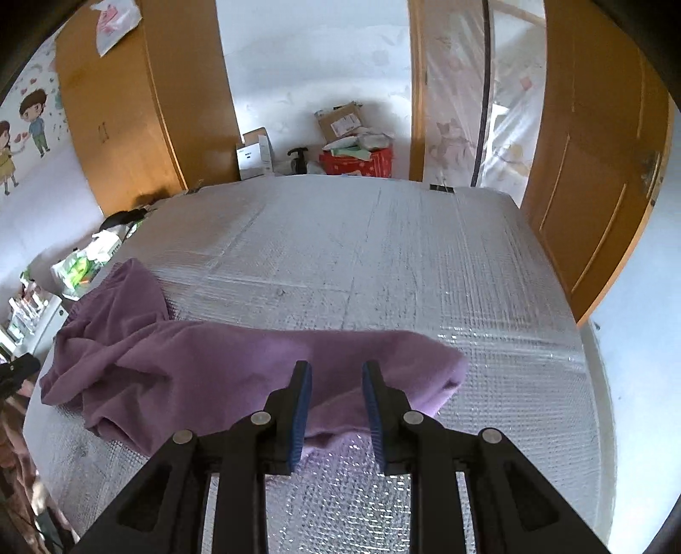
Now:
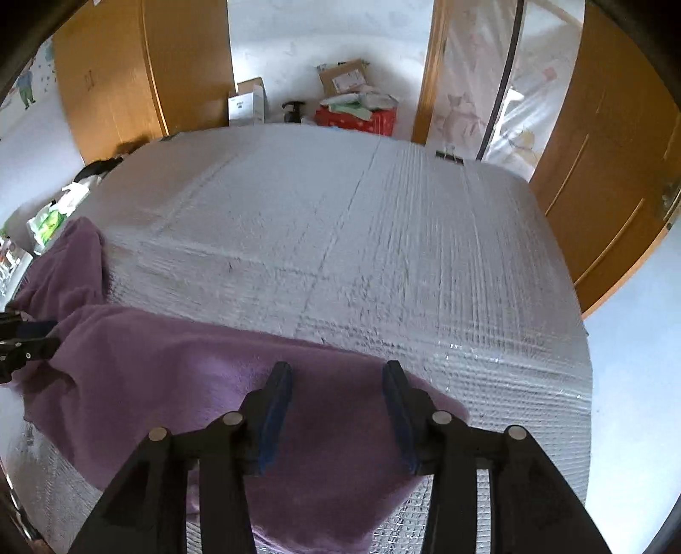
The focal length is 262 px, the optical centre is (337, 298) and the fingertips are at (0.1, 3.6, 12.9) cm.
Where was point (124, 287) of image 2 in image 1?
[189, 312]
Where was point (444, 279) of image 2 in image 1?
[444, 282]
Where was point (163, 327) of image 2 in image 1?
[238, 332]
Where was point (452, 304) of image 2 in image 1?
[452, 299]
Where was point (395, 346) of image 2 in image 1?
[413, 332]
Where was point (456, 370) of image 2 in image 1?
[461, 345]
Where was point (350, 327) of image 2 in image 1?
[379, 324]
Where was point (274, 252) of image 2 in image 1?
[314, 278]
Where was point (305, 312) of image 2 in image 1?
[345, 318]
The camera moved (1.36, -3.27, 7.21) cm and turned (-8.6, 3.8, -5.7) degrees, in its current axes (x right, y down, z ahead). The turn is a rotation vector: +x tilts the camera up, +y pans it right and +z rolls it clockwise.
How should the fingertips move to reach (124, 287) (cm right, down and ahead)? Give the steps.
In image 1: (189, 312)
Lens distortion: too large to triangulate
Estimated depth ≈ 20.2 cm
Right of the camera ≈ -21.8 cm
Down from the camera ≈ -1.2 cm
From the fingertips = (right, down, depth) − fingertips = (-21.8, -1.2, 20.2) − (0.1, 3.6, 12.9) = (-21.9, -4.8, 7.3) cm
Between the fingers? no
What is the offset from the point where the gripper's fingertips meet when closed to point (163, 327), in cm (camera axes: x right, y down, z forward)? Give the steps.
In image 1: (238, 332)
Lens distortion: too large to triangulate
Estimated depth ≈ 14.8 cm
Right of the camera ≈ -11.8 cm
Down from the camera ≈ 1.9 cm
From the fingertips = (right, down, depth) − fingertips = (-11.8, 1.9, 14.8) − (0.1, 3.6, 12.9) = (-11.9, -1.7, 1.9) cm
Between the fingers? no
